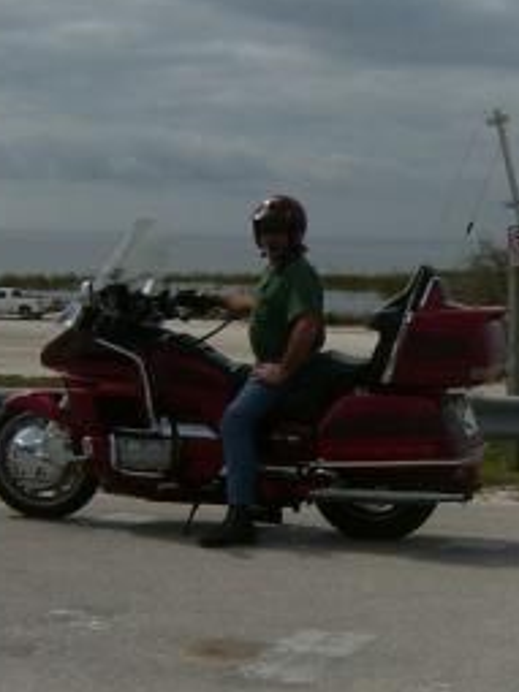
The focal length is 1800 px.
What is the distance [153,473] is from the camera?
10128 millimetres

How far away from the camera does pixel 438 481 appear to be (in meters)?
9.99

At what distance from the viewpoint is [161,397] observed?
10194 mm

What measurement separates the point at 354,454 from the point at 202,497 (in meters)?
0.92

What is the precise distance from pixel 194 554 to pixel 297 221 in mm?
1941

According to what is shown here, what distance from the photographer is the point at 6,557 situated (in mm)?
9245

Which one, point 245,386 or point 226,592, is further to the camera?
point 245,386

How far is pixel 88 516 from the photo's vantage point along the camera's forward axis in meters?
10.9

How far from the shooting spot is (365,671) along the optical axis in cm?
685

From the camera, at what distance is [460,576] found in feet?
30.0

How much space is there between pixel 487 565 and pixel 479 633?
1.90 m

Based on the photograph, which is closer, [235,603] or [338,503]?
[235,603]

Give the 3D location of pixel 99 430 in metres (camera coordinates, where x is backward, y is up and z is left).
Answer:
(-10.34, -0.48, 0.91)

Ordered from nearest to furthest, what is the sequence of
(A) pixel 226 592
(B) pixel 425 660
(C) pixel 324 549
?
(B) pixel 425 660 < (A) pixel 226 592 < (C) pixel 324 549

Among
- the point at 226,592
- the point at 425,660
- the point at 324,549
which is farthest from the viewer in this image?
the point at 324,549

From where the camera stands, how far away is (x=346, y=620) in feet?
25.8

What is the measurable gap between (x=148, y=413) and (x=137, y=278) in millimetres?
838

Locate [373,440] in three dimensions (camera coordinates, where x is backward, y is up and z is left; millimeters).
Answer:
(-9844, -523, -626)

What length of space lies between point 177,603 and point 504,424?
748 cm

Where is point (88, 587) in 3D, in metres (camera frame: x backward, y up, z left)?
(-8.44, -1.13, 0.80)

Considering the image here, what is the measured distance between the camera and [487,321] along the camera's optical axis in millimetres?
10136

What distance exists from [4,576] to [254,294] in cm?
230
